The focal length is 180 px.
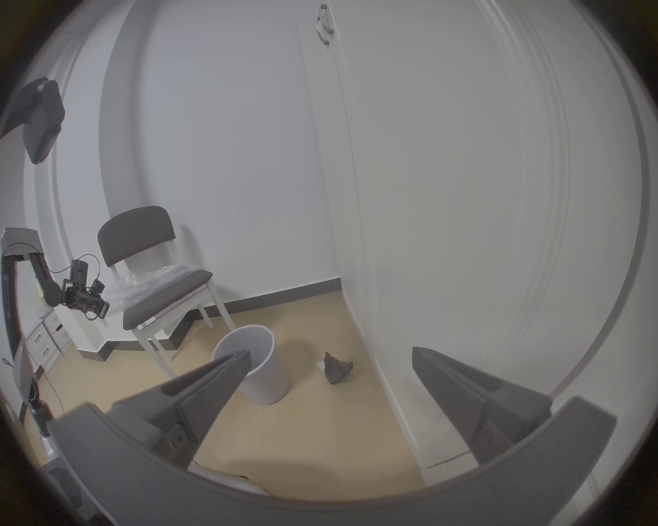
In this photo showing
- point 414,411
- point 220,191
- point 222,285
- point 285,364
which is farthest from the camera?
point 222,285

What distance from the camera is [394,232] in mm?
261

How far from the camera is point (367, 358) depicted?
67.2 cm

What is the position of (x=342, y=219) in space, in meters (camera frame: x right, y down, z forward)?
(0.046, -0.141, 0.556)

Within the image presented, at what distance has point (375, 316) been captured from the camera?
1.443ft

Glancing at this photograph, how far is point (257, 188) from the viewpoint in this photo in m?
0.852

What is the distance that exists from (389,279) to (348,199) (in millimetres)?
248

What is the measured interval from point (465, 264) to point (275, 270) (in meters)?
1.006

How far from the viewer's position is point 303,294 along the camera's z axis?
44.41 inches

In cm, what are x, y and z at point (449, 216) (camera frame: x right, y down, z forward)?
(11.6, -4.5, 14.6)

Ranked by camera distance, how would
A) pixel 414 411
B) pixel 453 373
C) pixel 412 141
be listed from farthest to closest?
pixel 414 411
pixel 412 141
pixel 453 373

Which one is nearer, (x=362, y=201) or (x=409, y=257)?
(x=409, y=257)

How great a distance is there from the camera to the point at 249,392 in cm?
46.3

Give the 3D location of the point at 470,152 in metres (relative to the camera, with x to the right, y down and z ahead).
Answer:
(0.111, -0.088, 0.101)

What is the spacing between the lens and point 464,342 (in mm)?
149

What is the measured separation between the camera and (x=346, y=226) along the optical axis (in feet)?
1.770

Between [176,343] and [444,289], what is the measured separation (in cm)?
131.0

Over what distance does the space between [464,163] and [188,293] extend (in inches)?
30.66

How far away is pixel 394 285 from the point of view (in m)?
0.302

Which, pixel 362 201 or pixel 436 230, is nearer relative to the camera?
pixel 436 230

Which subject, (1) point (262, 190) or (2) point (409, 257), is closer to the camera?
(2) point (409, 257)

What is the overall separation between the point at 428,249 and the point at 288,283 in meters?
0.977

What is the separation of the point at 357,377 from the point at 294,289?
0.656 meters
